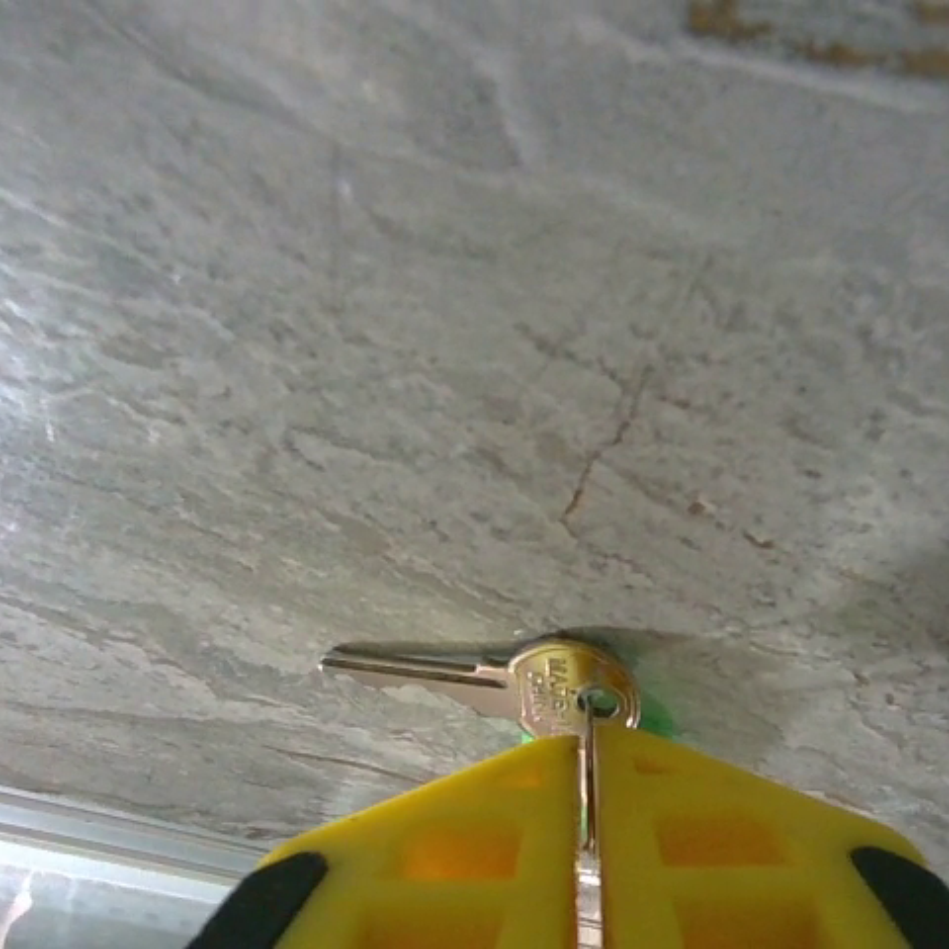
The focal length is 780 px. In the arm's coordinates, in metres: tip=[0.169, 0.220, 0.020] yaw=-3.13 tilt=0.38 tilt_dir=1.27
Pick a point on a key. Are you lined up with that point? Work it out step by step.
Key: at (552, 681)
Spot straight below the gripper: (594, 711)
Gap right in the picture: about -0.005 m
Gap up in the picture: about 0.005 m
Picture right, in the arm's axes = (cos(yaw), sin(yaw)) = (cos(-3.13), sin(-3.13)) = (-1.000, -0.012)
Picture up, in the arm's axes = (-sin(yaw), cos(yaw)) = (0.012, -1.000)
Move = gap right * picture right + gap up * picture up = -0.005 * (-1.000, -0.012) + 0.005 * (0.012, -1.000) = (0.005, -0.005) m
New position = tip + move = (0.169, 0.220) + (0.005, -0.005) = (0.174, 0.215) m
Length of the move = sqrt(0.005^2 + (-0.005)^2) = 0.007 m
Lined up (within 0.02 m)? 0.007 < 0.02, so yes
